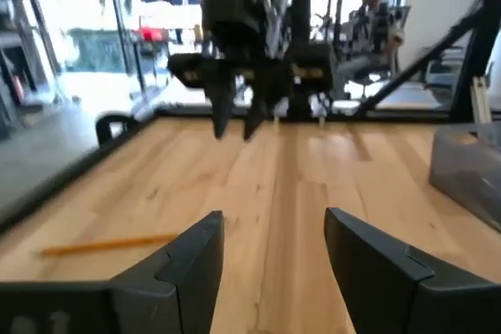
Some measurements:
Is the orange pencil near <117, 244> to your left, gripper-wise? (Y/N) Y
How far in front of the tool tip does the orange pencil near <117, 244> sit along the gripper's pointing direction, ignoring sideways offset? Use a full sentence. Projected onto the approach axis, the distance from the fingertips to the orange pencil near <117, 244> comes to 199mm.
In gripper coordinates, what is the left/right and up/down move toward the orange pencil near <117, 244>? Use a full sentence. The in-plane displacement from the gripper axis to the orange pencil near <117, 244> amounts to 159mm left and 143mm down.
